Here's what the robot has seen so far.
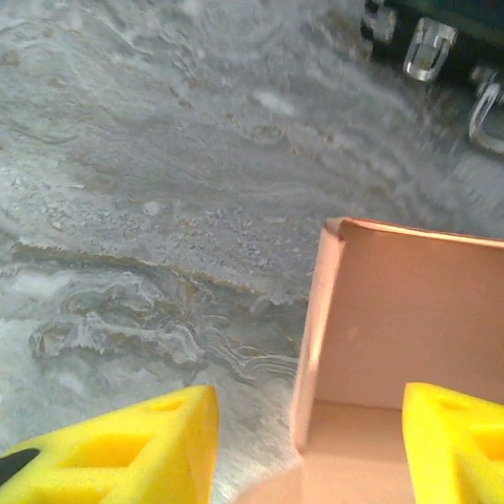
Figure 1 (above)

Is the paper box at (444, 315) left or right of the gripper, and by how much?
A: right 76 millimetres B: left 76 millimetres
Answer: A
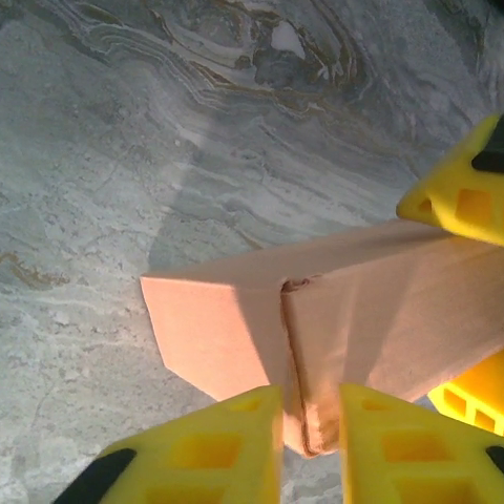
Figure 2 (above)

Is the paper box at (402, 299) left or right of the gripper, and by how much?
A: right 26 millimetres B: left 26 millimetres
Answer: A
